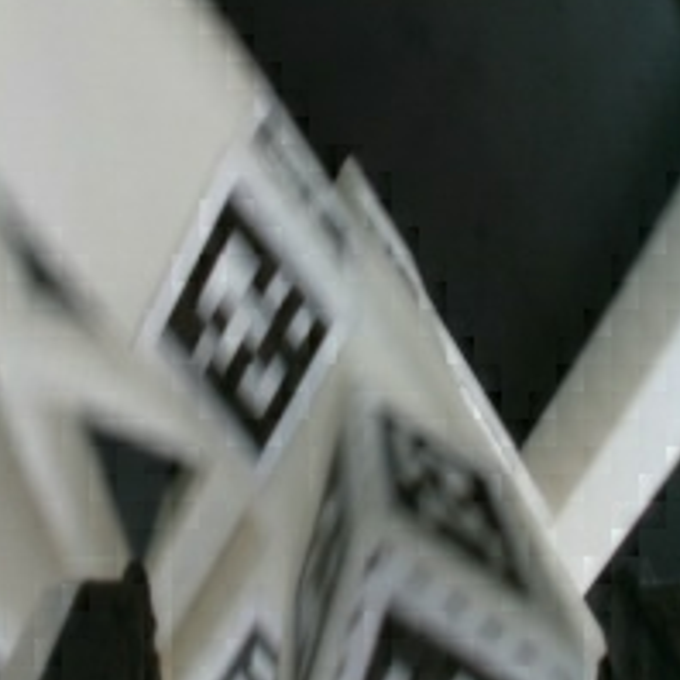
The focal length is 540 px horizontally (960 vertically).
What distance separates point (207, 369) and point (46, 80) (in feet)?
0.109

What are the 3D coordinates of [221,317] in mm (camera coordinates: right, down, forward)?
(-19, -2, 87)

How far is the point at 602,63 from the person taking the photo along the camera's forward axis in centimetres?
18.0

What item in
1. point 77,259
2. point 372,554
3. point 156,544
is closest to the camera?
point 372,554

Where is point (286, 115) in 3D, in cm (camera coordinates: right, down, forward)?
(-1.8, -4.2, 17.9)

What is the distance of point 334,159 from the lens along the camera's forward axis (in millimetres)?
182

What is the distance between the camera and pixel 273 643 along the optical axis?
101 mm

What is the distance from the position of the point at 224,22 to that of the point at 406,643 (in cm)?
13.9

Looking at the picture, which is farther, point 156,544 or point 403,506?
point 156,544

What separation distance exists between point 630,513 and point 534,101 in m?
0.083

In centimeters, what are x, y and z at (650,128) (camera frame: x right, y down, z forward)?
(10.6, -4.1, 18.5)

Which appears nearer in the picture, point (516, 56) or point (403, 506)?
point (403, 506)

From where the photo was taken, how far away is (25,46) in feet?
0.254

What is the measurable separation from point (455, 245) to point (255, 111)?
0.387 feet

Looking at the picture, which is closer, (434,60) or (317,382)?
(317,382)

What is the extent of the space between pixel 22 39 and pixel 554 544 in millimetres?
167

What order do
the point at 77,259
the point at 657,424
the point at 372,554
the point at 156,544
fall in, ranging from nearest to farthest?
the point at 372,554 < the point at 77,259 < the point at 156,544 < the point at 657,424

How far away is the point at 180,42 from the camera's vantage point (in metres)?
0.079

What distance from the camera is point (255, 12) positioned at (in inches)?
6.78

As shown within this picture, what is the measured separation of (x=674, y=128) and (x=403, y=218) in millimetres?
94

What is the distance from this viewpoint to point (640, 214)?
19.0 centimetres

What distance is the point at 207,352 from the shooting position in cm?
8.8

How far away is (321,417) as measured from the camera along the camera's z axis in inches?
3.60
